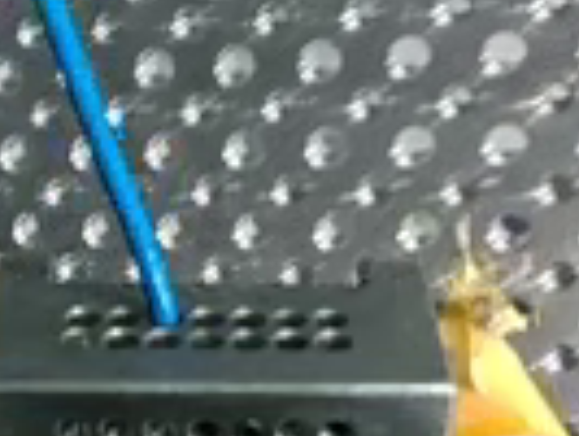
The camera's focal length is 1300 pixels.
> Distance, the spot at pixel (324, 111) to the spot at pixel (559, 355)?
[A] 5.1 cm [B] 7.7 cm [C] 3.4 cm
B
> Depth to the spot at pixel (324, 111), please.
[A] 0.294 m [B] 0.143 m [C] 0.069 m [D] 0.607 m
A
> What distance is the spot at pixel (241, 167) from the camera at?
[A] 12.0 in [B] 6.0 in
A
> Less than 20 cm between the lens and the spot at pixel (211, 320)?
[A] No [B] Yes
B
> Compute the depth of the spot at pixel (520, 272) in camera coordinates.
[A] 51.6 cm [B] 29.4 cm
B
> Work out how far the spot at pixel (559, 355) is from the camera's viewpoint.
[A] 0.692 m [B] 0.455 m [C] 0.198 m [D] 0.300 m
D
